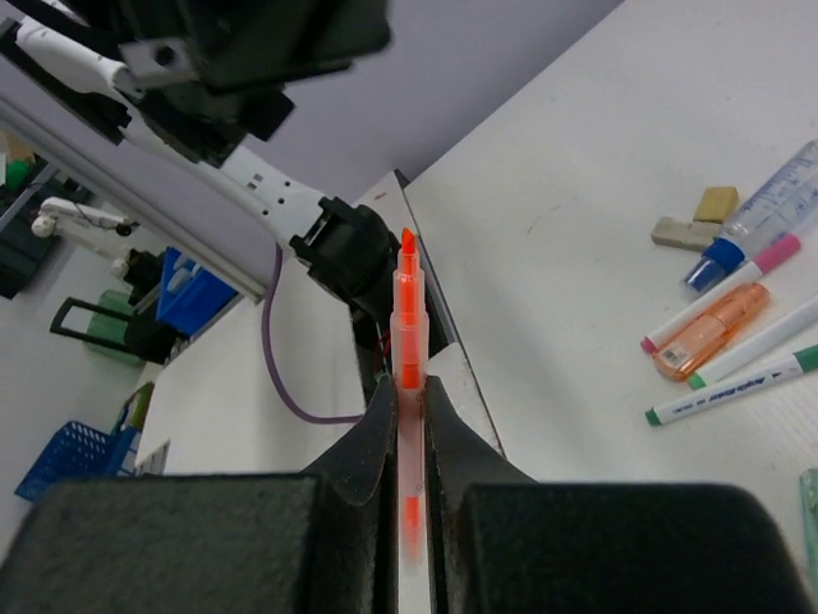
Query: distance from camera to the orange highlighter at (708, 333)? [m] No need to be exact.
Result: 0.33 m.
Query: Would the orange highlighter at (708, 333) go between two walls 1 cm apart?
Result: No.
